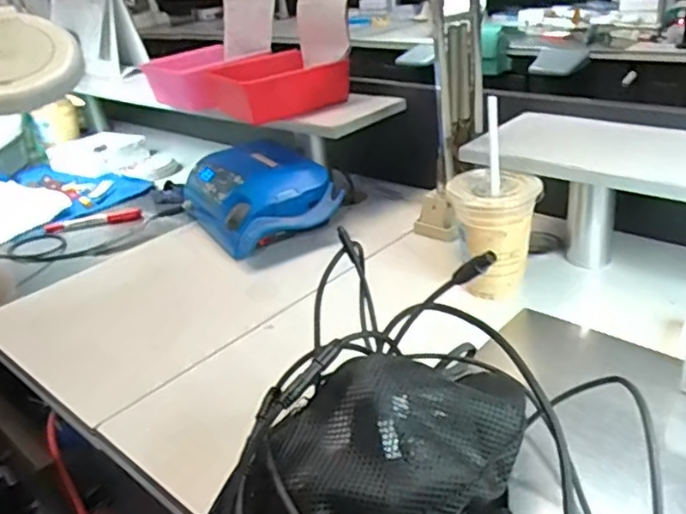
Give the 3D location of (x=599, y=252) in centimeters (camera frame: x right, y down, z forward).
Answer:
(28.9, -0.5, 68.5)

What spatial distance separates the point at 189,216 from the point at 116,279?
140mm

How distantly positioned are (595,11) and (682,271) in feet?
5.263

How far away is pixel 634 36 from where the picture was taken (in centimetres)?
173.8

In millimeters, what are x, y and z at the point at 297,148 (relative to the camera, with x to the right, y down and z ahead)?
(-66, -159, 922)

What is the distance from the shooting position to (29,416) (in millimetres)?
930

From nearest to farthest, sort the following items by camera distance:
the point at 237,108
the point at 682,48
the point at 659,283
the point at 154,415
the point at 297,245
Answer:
the point at 154,415
the point at 659,283
the point at 297,245
the point at 237,108
the point at 682,48

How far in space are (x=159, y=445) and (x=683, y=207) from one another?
57.3 cm

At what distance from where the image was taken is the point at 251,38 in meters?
1.000

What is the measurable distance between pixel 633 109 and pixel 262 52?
557 mm

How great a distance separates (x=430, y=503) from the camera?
0.366m

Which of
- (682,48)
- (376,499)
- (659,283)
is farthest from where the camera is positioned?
(682,48)

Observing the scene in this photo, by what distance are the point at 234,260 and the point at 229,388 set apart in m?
0.215

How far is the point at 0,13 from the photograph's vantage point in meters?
0.914

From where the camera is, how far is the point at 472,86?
68.8cm

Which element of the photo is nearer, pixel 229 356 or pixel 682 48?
pixel 229 356

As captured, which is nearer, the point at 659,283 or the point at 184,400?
the point at 184,400

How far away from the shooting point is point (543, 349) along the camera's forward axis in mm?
672

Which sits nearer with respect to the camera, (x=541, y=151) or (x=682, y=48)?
(x=541, y=151)

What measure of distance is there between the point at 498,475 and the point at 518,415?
0.042 metres

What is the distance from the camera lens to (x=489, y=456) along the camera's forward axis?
1.312 ft

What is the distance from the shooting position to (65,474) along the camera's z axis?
26.33 inches

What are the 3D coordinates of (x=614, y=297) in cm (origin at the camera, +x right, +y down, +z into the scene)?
(31.9, 4.8, 71.5)
